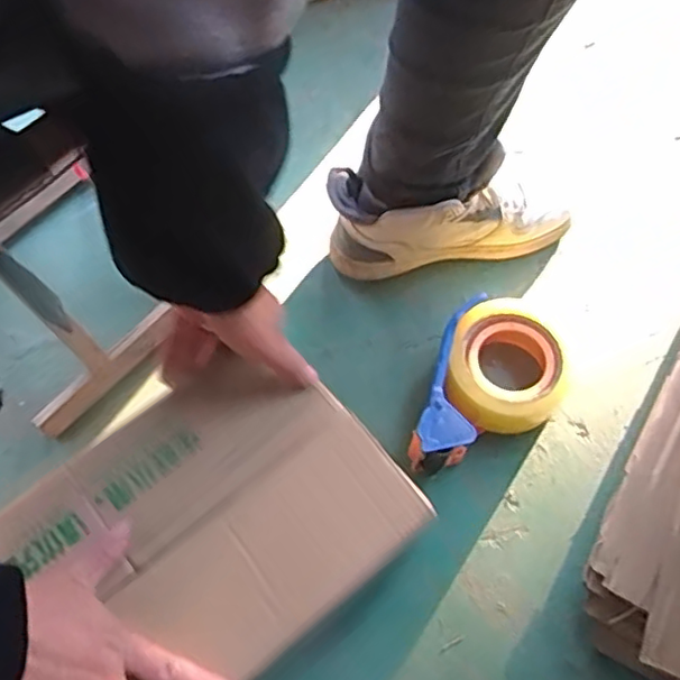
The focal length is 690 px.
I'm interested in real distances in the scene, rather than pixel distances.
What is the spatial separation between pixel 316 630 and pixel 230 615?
11.4 cm

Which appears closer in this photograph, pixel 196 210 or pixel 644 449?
pixel 196 210

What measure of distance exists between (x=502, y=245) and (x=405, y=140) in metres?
0.168

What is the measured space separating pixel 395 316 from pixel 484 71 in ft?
0.834

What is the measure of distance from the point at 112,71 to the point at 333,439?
0.270 m

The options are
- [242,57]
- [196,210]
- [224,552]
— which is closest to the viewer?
[242,57]

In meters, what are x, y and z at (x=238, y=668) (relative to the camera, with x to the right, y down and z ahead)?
(-0.063, 0.202, 0.427)

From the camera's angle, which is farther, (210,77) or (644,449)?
(644,449)

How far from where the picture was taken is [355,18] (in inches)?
31.01

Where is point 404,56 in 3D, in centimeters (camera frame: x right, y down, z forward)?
(4.4, -19.1, 46.8)

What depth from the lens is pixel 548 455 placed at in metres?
0.582

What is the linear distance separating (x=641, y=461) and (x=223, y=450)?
32.0 centimetres

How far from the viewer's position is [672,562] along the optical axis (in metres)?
0.484

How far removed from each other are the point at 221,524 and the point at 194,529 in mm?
18

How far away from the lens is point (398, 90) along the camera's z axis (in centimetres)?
49.3

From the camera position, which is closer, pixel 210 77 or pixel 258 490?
pixel 210 77

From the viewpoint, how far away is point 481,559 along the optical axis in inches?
21.61

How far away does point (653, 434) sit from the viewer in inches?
21.58

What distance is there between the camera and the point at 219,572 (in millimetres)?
448

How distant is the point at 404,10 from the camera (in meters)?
0.448

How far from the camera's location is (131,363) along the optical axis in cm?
60.2

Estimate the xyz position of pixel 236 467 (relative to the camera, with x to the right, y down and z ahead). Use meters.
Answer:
(-0.071, 0.088, 0.477)

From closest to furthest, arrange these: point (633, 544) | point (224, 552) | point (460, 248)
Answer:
point (224, 552)
point (633, 544)
point (460, 248)
